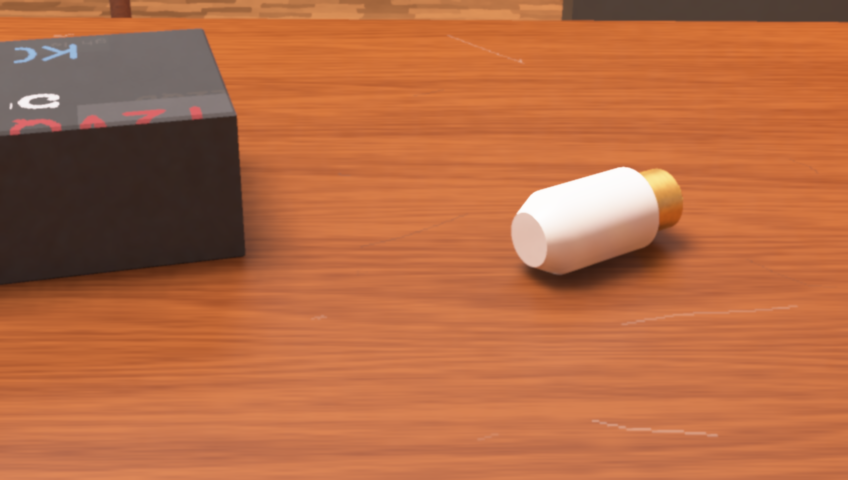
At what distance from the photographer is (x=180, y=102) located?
293mm

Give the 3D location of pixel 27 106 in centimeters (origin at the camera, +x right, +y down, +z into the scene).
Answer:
(-9.8, -3.3, 28.9)

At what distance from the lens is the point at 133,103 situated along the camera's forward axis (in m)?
0.292

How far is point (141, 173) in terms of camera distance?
28.7cm

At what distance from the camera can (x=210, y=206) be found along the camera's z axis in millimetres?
297

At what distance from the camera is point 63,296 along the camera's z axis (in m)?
0.287

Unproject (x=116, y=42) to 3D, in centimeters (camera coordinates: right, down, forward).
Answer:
(-8.9, -5.7, 33.5)

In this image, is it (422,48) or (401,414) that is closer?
(401,414)

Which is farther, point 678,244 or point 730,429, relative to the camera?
point 678,244

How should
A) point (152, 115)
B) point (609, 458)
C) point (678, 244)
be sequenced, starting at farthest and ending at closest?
point (678, 244)
point (152, 115)
point (609, 458)

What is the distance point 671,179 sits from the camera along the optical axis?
1.017 feet

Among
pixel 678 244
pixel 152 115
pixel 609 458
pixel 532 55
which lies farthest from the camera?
pixel 532 55

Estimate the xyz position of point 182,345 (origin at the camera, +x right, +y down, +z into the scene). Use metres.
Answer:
(-0.056, 0.024, 0.268)

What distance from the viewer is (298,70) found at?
439 mm

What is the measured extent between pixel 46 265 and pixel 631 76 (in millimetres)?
238

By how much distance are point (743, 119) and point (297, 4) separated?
8.369 feet

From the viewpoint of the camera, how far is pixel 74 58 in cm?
32.2

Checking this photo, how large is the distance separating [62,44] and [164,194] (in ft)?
0.235

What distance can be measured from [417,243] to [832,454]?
12.4 cm

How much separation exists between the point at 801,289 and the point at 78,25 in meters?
0.323

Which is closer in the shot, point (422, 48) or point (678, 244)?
point (678, 244)

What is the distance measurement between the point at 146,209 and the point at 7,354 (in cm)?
5.1

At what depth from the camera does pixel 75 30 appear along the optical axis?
479 mm
